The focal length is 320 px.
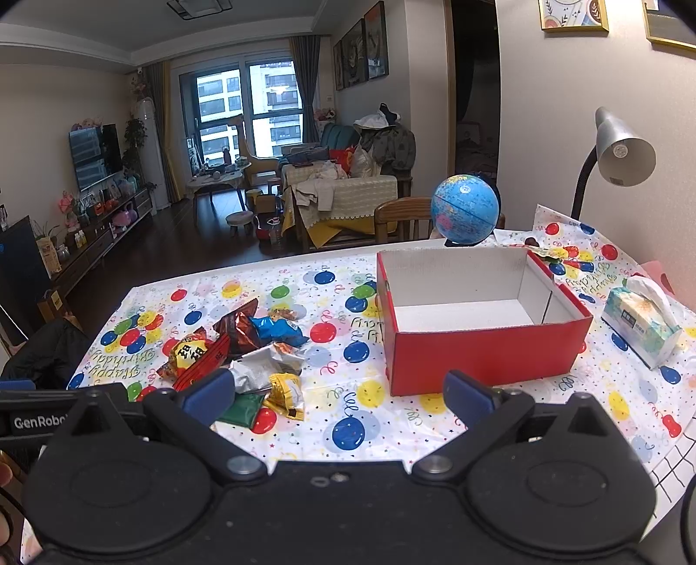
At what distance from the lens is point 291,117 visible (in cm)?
427.4

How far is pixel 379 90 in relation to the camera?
233.2 centimetres

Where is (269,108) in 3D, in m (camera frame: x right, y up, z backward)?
(-1.060, 2.788, -4.139)

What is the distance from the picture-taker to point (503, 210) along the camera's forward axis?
122.8cm

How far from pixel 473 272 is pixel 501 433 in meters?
0.500

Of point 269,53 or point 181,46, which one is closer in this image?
point 181,46

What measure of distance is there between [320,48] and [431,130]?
303.1 cm

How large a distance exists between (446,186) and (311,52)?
4.521 metres

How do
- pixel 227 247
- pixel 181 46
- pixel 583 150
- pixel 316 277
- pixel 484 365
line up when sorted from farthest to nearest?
pixel 181 46, pixel 227 247, pixel 583 150, pixel 316 277, pixel 484 365

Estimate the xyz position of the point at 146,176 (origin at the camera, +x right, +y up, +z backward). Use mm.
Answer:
(-2705, 1683, -3715)

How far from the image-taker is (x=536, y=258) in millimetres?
467

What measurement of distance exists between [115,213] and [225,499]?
3.896 metres

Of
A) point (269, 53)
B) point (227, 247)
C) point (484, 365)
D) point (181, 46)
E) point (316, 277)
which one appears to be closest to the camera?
point (484, 365)

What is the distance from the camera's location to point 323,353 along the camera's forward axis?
0.468 metres

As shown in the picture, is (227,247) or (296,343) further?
(227,247)

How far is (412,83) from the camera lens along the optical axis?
1.784 m

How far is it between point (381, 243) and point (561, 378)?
30.31 inches

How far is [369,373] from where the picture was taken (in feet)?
1.402

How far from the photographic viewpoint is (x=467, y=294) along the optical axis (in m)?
0.544

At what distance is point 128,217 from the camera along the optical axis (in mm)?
3065

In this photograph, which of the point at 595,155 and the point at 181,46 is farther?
the point at 181,46

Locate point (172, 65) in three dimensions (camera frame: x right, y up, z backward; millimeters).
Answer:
(-2479, 3415, -3395)

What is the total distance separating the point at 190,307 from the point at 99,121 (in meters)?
3.916
